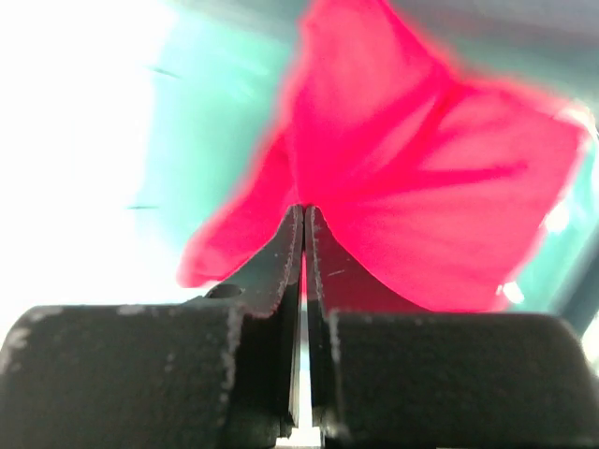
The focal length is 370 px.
Depth to the spot at x=93, y=329, please. A rough figure will do.
Around 3 centimetres.
Estimate depth: the spot at x=95, y=338. A rough figure will do.
Around 3 centimetres.
How distant is the spot at x=88, y=326 from the spot at x=129, y=412? A rough figure will do.
Around 1 centimetre.
Tell me the distance from the viewpoint to the spot at x=88, y=326. A rough figure will do.
Around 3 centimetres.
